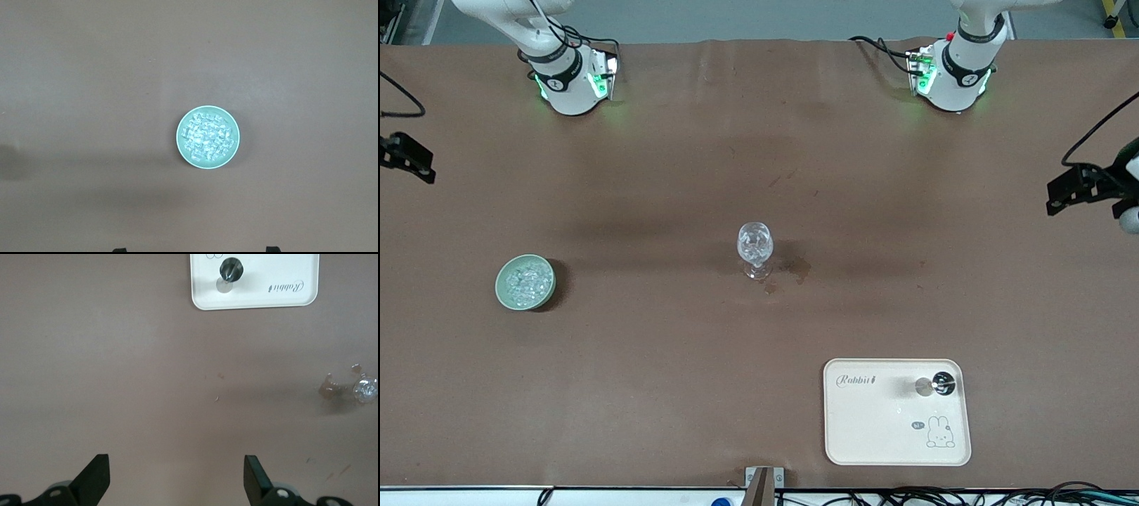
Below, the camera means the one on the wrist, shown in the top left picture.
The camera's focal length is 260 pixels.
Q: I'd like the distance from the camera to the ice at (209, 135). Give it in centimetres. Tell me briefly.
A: Measured from the camera, the ice at (209, 135) is 57.3cm away.
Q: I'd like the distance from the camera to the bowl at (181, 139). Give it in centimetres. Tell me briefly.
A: Measured from the camera, the bowl at (181, 139) is 56.2cm away.
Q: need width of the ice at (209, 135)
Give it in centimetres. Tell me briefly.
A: The width across the ice at (209, 135) works out to 10.5cm.
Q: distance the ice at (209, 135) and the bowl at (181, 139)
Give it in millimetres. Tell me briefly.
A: The segment joining the ice at (209, 135) and the bowl at (181, 139) has a length of 64mm.
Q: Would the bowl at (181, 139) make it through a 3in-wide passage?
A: no
